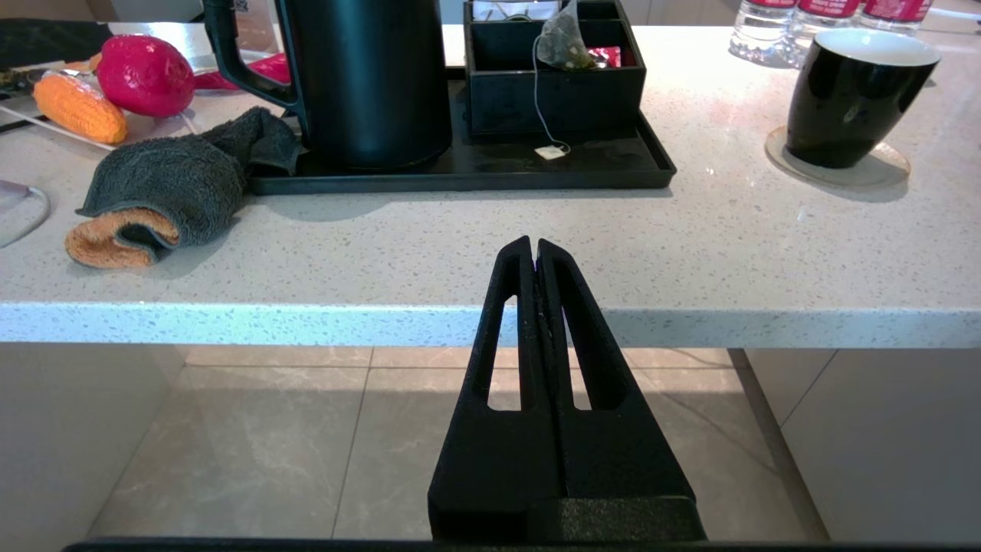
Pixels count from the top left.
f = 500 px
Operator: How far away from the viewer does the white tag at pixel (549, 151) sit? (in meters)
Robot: roughly 0.460 m
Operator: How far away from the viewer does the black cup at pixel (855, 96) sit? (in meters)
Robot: roughly 0.403 m
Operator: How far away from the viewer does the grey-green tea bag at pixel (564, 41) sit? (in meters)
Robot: roughly 0.434 m
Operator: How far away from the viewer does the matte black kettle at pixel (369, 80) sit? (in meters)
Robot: roughly 0.385 m
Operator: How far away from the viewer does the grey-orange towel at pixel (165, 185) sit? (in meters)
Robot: roughly 0.328 m
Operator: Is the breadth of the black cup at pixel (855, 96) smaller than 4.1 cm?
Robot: no
